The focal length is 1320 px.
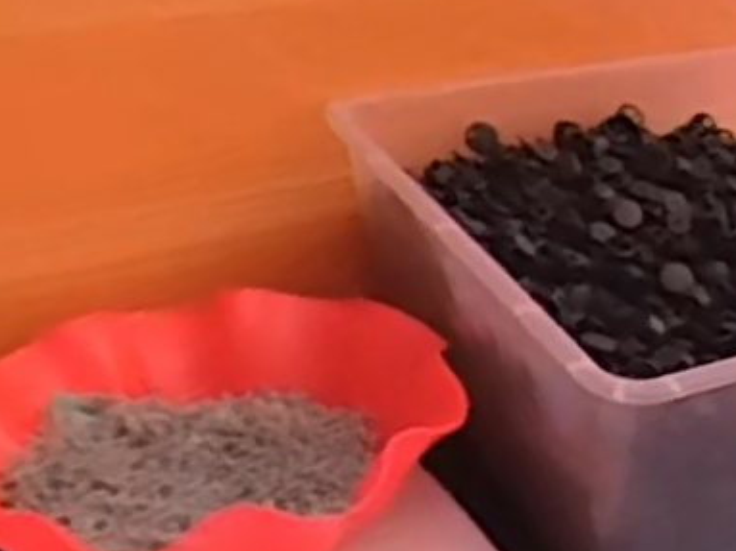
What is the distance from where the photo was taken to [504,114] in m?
0.752

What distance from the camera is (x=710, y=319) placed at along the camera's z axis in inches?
24.89

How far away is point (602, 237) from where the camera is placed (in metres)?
0.690

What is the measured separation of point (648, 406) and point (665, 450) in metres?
0.035

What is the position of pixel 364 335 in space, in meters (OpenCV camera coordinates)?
(-0.001, 0.030, 0.672)

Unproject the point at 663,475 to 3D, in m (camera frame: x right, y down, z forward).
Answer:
(0.118, 0.080, 0.516)

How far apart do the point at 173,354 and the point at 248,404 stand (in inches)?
2.19

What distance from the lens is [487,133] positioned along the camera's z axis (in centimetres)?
74.3

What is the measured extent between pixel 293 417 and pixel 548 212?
17.6 cm

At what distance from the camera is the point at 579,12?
2.535 ft

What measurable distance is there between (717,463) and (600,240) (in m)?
0.188

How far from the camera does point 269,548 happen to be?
537mm

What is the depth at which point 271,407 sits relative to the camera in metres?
0.657

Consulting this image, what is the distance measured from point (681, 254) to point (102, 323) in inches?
11.71

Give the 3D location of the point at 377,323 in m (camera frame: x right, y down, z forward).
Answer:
(0.006, 0.024, 0.672)

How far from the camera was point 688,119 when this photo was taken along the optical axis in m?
0.790

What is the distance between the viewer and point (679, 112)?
0.793 m
